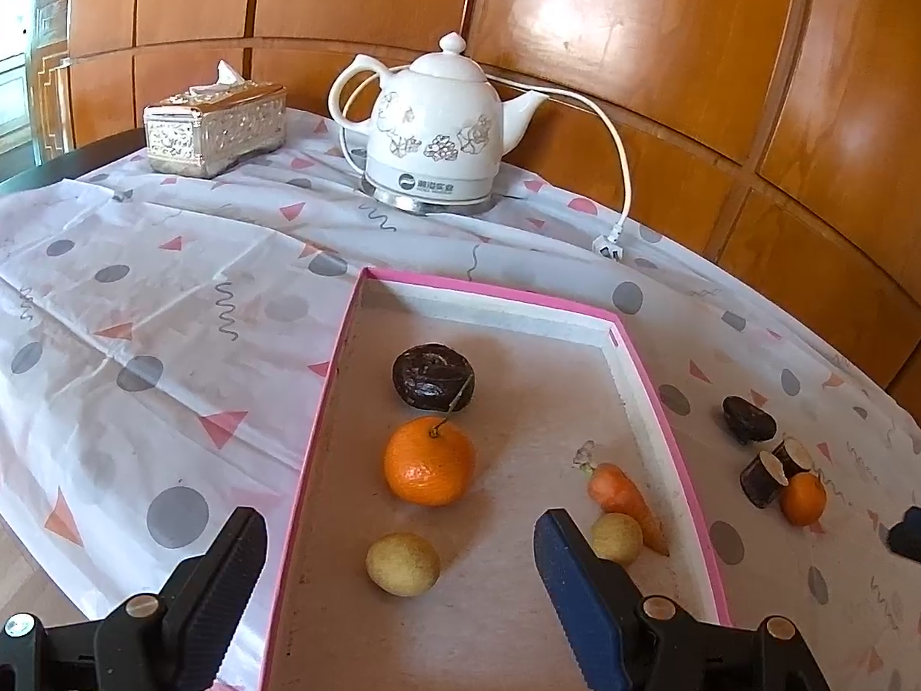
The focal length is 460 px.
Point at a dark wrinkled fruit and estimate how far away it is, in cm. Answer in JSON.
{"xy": [432, 377], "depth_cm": 23.6}
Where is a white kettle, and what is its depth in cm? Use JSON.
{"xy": [432, 133], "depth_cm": 39.7}
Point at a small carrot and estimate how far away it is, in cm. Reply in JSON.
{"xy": [626, 502], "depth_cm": 20.4}
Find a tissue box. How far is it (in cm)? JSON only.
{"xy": [215, 125], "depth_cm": 44.7}
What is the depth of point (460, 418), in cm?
24.9
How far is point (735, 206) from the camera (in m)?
0.41
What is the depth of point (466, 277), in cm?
36.8
